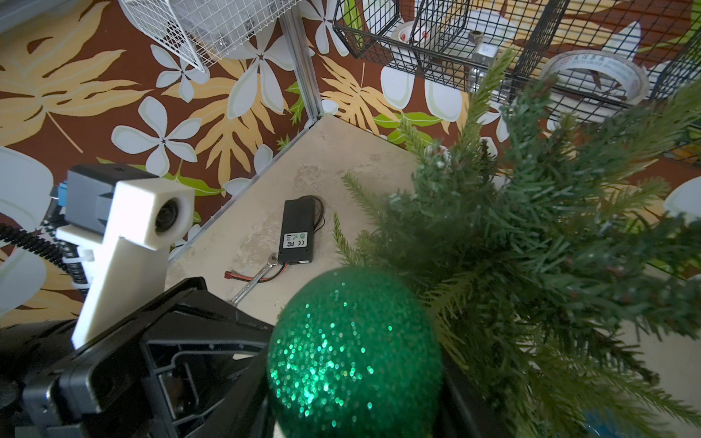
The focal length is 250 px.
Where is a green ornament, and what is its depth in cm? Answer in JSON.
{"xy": [356, 364], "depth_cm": 6.3}
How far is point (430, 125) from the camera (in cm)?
54.2
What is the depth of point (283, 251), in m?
0.504
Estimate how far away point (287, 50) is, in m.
0.607
